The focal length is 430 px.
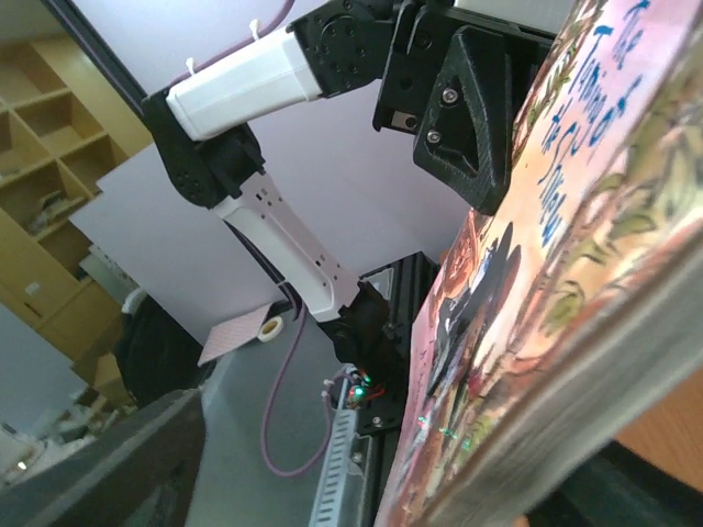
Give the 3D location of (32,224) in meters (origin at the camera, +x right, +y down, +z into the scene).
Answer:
(-2.137, -0.254, 2.844)

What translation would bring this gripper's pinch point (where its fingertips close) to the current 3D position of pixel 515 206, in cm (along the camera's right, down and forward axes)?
(4.9, -5.1, 3.6)

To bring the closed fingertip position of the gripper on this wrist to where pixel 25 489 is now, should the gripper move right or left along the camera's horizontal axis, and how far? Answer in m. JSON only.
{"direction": "left", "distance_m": 0.044}

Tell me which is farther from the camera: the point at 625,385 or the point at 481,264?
the point at 481,264

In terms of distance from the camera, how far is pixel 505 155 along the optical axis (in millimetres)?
151

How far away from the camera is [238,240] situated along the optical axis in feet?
2.960

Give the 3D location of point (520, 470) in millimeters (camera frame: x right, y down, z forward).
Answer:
(31, 39, 80)

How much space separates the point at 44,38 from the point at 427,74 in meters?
4.083

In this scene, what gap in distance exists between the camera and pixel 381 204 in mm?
827

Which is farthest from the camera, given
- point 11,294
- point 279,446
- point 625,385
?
point 11,294

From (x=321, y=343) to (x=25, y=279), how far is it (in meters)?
2.673

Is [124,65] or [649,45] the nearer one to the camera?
[649,45]

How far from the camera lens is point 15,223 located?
266.2 centimetres

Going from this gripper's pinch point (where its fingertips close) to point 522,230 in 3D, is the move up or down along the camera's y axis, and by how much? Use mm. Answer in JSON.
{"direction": "up", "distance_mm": 43}

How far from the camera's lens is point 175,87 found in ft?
1.338

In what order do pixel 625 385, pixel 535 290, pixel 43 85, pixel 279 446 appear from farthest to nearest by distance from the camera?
pixel 43 85 > pixel 279 446 > pixel 535 290 > pixel 625 385

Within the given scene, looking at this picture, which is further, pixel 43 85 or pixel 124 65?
pixel 43 85

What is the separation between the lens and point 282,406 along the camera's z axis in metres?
0.709

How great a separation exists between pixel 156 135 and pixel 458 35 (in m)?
0.359

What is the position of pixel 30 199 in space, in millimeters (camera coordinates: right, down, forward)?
(-2187, -430, 2891)

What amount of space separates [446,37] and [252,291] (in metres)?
0.856

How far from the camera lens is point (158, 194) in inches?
34.19

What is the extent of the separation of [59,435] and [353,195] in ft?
7.944

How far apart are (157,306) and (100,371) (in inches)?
76.20

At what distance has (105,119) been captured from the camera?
3.368m

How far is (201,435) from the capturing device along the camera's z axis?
0.321 feet

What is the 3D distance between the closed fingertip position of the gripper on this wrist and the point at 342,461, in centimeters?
50.5
